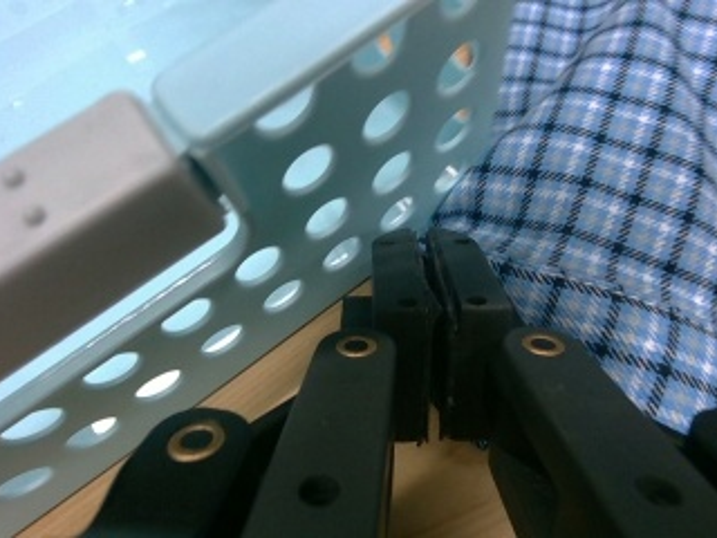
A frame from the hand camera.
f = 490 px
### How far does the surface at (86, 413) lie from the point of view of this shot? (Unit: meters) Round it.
0.10 meters

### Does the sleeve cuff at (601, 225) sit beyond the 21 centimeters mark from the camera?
nope

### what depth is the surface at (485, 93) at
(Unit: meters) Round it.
0.11 meters

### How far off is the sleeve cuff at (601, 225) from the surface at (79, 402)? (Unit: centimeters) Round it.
12 centimeters

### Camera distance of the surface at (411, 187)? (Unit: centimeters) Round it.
12 centimeters

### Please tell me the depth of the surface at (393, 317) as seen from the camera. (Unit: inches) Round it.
3 inches

